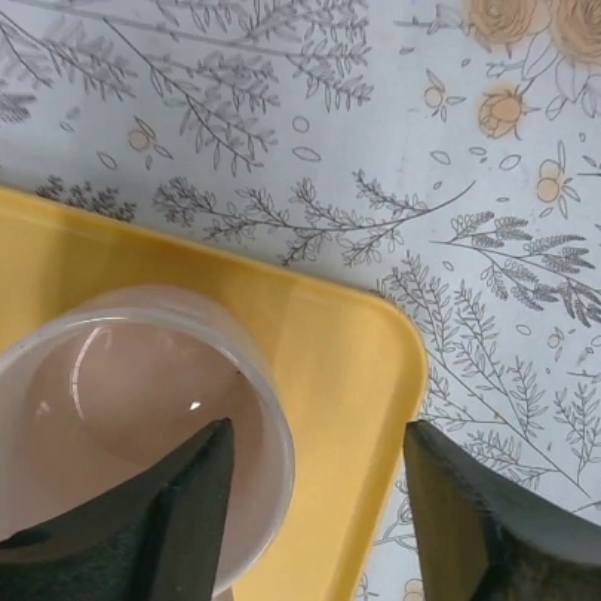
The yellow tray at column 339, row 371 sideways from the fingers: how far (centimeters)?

right: 0.8 centimetres

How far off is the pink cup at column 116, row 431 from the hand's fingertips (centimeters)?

12.0 centimetres

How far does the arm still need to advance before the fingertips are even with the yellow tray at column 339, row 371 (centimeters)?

7.6 centimetres

